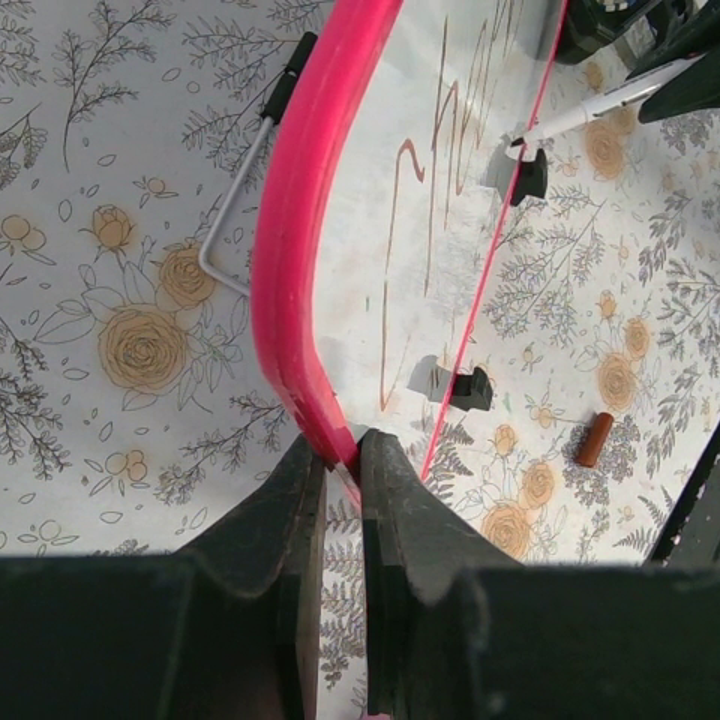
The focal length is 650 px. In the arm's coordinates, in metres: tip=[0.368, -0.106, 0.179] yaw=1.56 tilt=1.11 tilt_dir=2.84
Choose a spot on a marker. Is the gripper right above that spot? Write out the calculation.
Marker: pixel (636, 89)
Going straight down, the gripper lands at: (171, 457)
Offset right in the picture ≈ 0.166 m
Offset up in the picture ≈ 0.165 m
Picture right, in the arm's axes = (cos(yaw), sin(yaw)) = (cos(1.56), sin(1.56)) = (0.011, 1.000)
Picture up, in the arm's axes = (-sin(yaw), cos(yaw)) = (-1.000, 0.011)
Move = offset right * picture right + offset up * picture up = 0.166 * (0.011, 1.000) + 0.165 * (-1.000, 0.011) = (-0.163, 0.168) m
Goal = tip + move = (0.368, -0.106) + (-0.163, 0.168) = (0.205, 0.062) m
Length of the move = sqrt((-0.163)^2 + 0.168^2) = 0.234 m
Lined up (within 0.02 m)? 0.234 >= 0.02, so no
